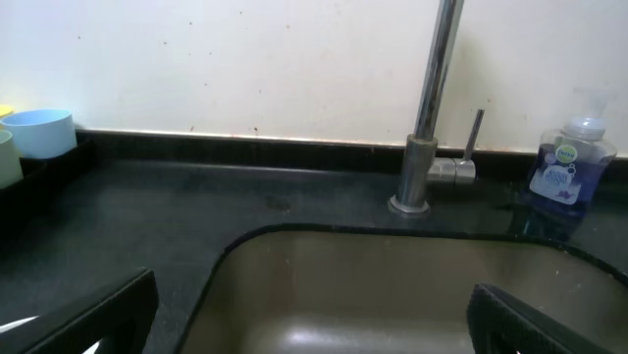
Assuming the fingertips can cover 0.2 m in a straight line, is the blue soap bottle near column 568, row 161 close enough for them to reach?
nope

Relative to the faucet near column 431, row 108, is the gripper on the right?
nope

